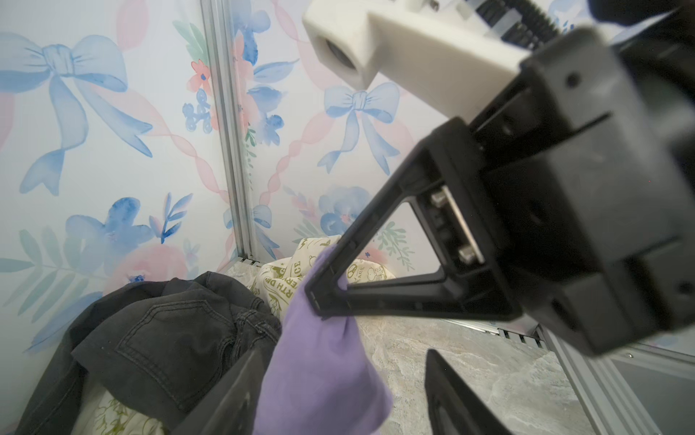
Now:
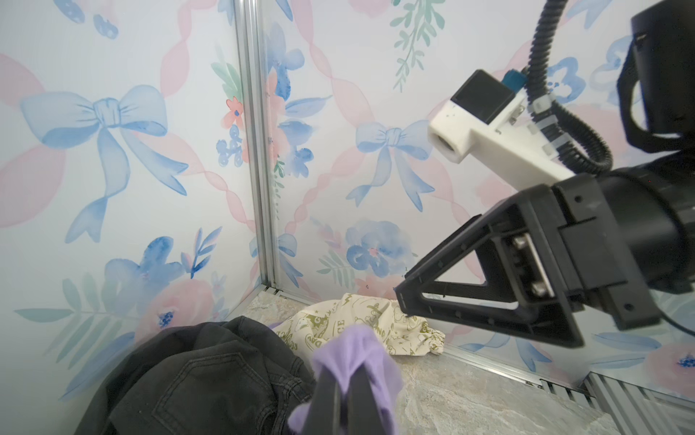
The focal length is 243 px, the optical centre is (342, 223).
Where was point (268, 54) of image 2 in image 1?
[234, 16]
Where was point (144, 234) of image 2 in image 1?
[107, 193]
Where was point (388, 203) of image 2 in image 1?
[357, 168]
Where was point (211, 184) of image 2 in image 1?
[178, 148]
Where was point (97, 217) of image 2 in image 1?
[54, 169]
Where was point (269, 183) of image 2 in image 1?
[241, 153]
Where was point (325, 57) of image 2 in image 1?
[291, 19]
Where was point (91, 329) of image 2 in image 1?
[55, 284]
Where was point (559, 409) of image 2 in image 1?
[511, 350]
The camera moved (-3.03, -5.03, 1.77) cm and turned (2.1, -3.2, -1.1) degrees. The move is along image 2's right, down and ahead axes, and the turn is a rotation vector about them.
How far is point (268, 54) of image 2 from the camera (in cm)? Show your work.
In image 1: (234, 16)
Lens distortion: small, but non-square pixels can throw off triangulation
Estimated depth ≈ 46.2 cm
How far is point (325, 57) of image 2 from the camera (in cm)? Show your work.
In image 1: (291, 19)
Lens distortion: small, but non-square pixels can throw off triangulation
Estimated depth ≈ 42.9 cm
